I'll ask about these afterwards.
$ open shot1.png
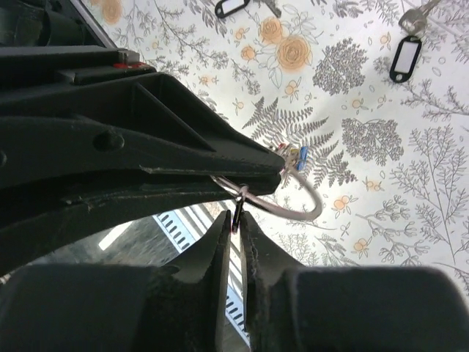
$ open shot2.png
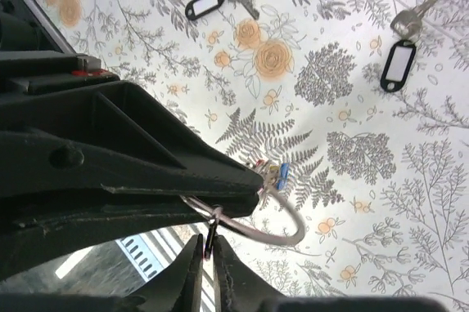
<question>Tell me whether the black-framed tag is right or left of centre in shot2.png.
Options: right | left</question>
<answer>right</answer>
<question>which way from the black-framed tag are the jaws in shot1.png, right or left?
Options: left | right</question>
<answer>left</answer>
